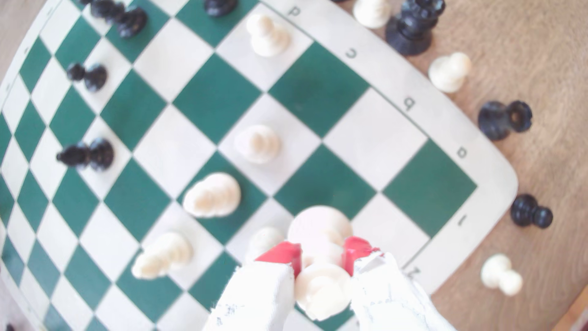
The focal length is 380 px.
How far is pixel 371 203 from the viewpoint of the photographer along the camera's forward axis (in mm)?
179

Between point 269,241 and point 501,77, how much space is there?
14.5cm

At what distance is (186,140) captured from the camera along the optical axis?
185mm

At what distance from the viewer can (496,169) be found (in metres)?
0.172

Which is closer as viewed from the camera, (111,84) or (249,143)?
(249,143)

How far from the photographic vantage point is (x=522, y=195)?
0.557 feet

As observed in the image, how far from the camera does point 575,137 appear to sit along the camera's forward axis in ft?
0.548

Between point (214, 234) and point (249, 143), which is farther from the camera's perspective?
point (214, 234)

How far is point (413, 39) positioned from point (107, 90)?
0.556 ft

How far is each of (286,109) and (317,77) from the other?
0.022 meters

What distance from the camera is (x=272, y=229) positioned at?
180 millimetres

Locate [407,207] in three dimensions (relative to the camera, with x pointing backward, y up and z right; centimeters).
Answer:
(-17.8, -1.7, 4.7)

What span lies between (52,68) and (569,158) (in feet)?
1.104

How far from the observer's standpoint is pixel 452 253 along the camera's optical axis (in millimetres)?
176

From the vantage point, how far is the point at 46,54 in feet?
0.626

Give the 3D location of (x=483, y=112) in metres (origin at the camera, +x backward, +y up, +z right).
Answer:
(-0.169, 0.031, 0.087)
